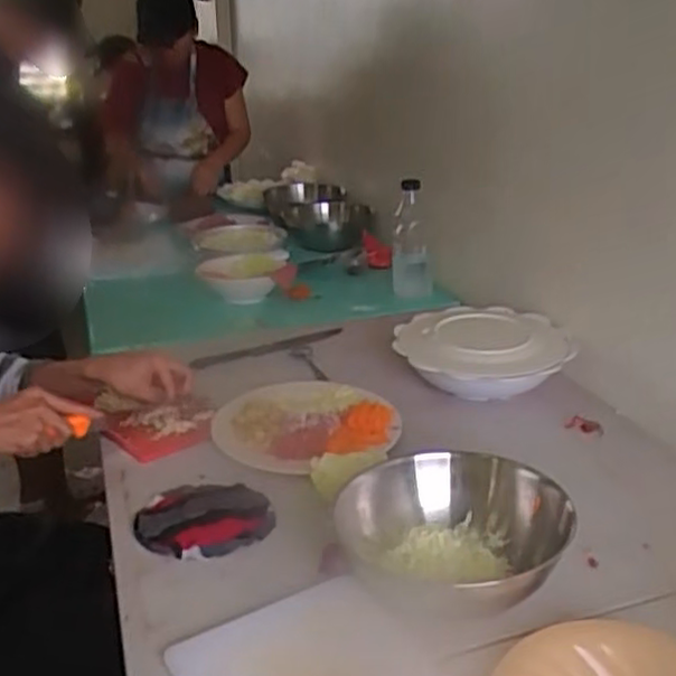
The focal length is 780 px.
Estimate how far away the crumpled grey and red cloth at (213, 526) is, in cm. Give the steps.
Endpoints: (133, 523), (275, 519)
True size ≈ 16.9 cm
Size in the image = sqrt((275 - 133)^2 + (523 - 519)^2) = 142 px
Distance = focal length * true size / size in the image = 780 * 16.9 / 142 = 92.8 cm
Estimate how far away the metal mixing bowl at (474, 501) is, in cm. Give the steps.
Endpoints: (334, 525), (577, 525)
True size ≈ 25.6 cm
Size in the image = 577 - 334 = 243 px
Distance = focal length * true size / size in the image = 780 * 25.6 / 243 = 82.2 cm
